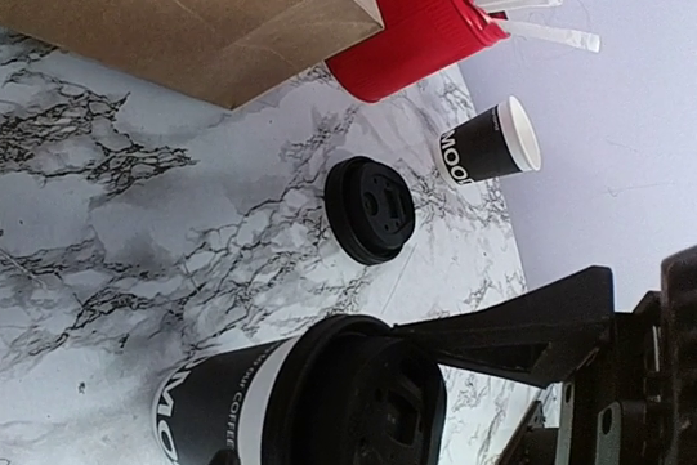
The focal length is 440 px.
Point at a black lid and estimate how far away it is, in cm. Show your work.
Position in the image: (369, 202)
Edges: (353, 157), (387, 260)
Span in the image = sqrt((387 - 353)^2 + (260 - 157)^2) = 108 px
True span: about 8.7 cm
Depth = focal length * true span / span in the image = 440 * 8.7 / 108 = 35.4 cm
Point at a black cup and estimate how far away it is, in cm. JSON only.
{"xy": [298, 402], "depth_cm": 12.1}
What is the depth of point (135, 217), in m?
0.221
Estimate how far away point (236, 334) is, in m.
0.249
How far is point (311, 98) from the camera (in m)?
0.349
